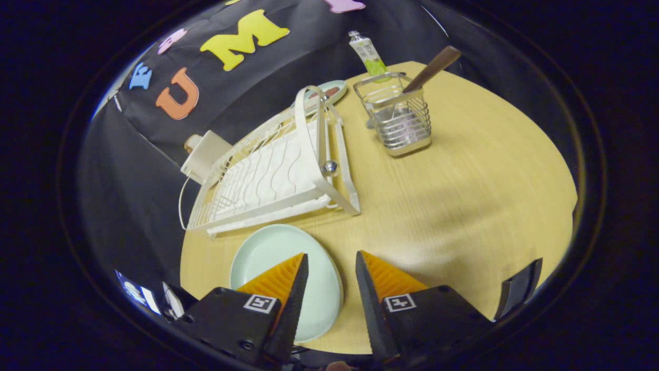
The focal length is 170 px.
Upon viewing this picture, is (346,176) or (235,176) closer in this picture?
(346,176)

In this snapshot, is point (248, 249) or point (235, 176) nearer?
point (248, 249)

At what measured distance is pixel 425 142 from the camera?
0.604 feet

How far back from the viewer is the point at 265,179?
0.339 m

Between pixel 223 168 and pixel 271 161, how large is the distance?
210mm

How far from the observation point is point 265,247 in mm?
221

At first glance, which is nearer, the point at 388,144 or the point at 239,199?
the point at 388,144

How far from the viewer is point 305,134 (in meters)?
0.141

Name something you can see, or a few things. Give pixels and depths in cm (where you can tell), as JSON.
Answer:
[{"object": "white dish rack", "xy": [276, 173], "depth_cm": 33.2}, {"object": "green-and-white tube", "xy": [367, 52]}, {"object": "wooden table", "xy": [465, 205], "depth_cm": 12.9}, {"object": "brown-handled spoon", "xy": [434, 68]}, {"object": "wire basket", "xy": [400, 117]}, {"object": "cord", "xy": [180, 204]}]

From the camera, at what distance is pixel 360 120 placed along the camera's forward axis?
0.315 metres

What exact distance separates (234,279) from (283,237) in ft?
0.411

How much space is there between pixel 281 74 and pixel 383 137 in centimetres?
64.4

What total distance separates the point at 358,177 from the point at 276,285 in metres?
0.178

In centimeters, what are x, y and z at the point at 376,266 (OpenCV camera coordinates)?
(3.4, 6.9, 10.9)

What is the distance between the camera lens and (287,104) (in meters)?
0.669

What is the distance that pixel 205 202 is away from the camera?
508mm

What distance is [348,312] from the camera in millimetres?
119

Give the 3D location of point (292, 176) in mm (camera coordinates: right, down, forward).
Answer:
(-64, -19, 294)
